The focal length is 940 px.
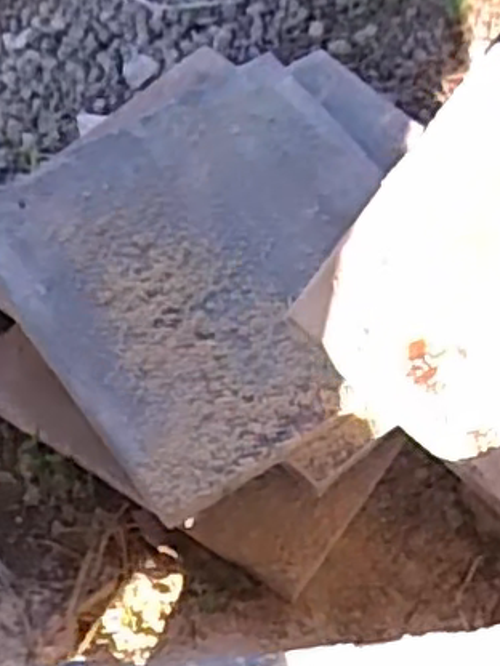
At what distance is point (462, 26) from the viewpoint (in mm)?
792

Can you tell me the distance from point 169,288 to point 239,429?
0.334ft

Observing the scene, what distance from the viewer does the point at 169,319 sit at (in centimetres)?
55.8

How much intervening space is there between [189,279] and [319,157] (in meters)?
0.13

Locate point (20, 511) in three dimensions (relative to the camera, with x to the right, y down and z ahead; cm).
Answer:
(-14.2, 11.1, 57.8)

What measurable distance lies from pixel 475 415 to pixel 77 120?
1.245 ft

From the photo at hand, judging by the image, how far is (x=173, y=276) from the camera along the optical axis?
1.888 feet

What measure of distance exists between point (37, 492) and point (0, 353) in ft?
0.29

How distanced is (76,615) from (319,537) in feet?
0.49

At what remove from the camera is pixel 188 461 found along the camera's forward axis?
509mm

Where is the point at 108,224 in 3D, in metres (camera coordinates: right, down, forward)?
(-0.086, -0.064, 0.593)

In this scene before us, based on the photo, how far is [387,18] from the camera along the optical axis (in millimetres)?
787

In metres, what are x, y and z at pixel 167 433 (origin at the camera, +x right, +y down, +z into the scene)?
(-0.045, 0.056, 0.517)

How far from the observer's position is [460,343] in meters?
0.53

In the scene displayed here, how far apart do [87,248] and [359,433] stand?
0.20 metres

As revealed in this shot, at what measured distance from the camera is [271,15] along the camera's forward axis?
0.78 meters

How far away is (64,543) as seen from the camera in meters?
0.56

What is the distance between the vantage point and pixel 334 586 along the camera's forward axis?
53.7 centimetres
